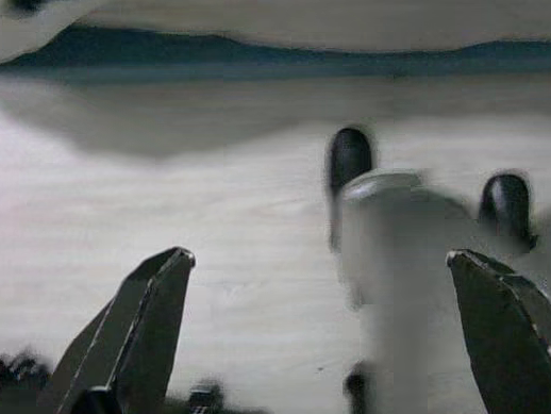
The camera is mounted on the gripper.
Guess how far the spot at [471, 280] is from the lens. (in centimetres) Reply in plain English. About 9.9 cm from the camera.
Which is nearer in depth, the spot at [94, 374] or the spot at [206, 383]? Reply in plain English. The spot at [94, 374] is the nearer one.
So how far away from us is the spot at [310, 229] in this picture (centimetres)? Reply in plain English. The depth is 61.7 cm.
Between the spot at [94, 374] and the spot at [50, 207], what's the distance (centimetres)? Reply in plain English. I'd say 64.3 cm.
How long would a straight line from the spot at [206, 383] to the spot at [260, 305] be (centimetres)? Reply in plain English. 14.7 cm
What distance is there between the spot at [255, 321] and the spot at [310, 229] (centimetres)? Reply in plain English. Roughly 16.2 cm.
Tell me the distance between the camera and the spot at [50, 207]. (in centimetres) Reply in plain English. About 63.8 cm.
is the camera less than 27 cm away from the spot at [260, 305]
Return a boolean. False
